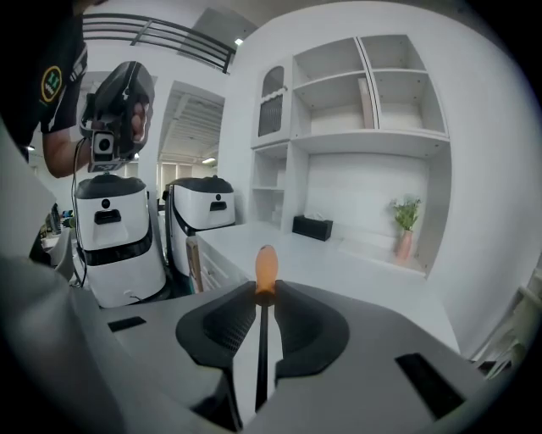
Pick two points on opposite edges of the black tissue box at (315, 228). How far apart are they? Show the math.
Real span ≈ 21.1 cm
Edge pixels: (293, 224), (330, 231)
Span in pixels = √((330 - 293)² + (231 - 224)²) = 38 px
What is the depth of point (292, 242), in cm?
59.9
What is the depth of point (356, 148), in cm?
54.3
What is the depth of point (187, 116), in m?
2.03
